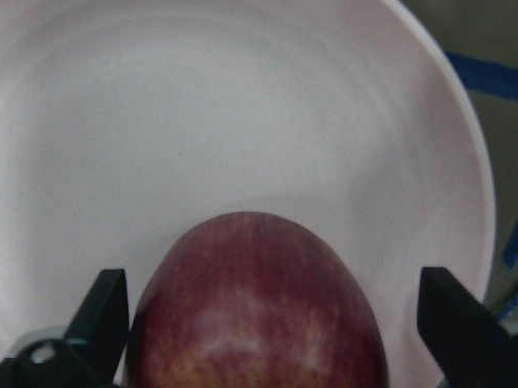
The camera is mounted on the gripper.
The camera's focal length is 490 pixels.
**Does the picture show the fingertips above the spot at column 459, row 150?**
No.

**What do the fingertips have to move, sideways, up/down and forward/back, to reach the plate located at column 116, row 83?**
51 mm to the left, 64 mm up and 11 mm forward from the fingertips.

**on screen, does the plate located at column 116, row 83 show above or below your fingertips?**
The plate located at column 116, row 83 appears above the fingertips in the shot.

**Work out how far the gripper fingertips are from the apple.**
41 mm.

